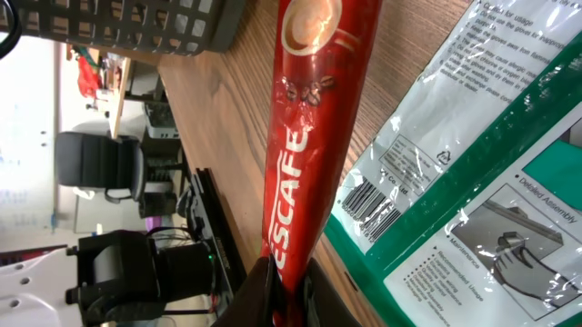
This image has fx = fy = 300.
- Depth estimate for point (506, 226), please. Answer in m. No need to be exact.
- 0.14 meters
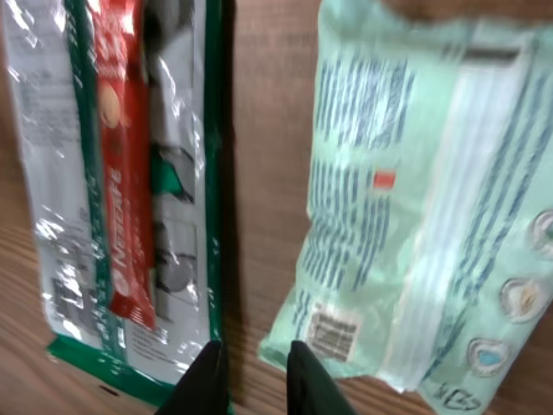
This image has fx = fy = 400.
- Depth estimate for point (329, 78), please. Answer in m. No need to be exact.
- 0.11 meters
